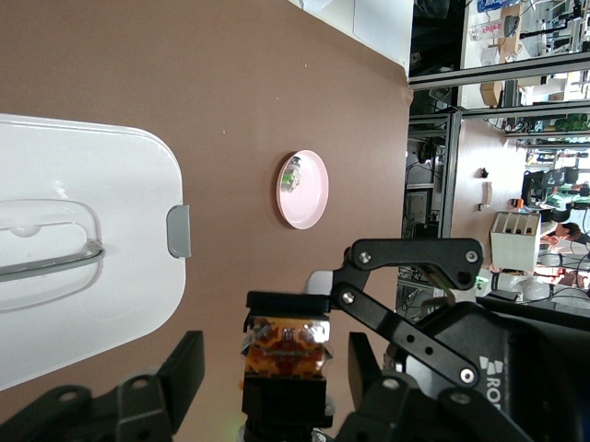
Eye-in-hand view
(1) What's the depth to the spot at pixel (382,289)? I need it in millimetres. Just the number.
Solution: 1276
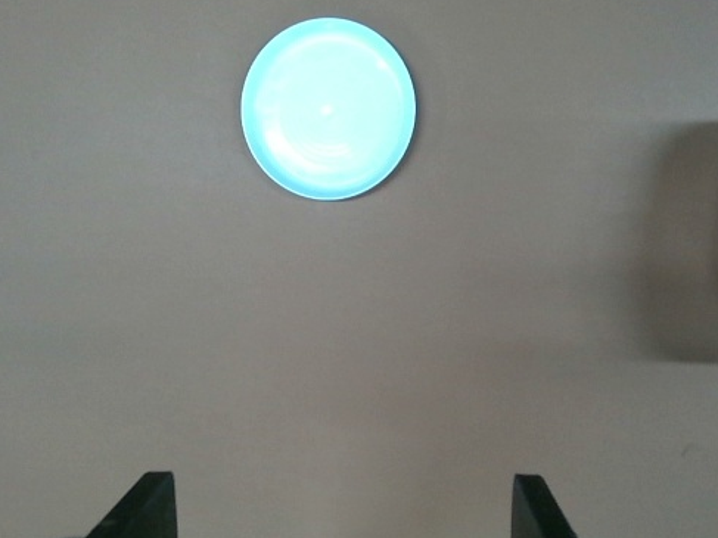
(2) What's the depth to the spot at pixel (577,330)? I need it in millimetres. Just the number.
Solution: 622
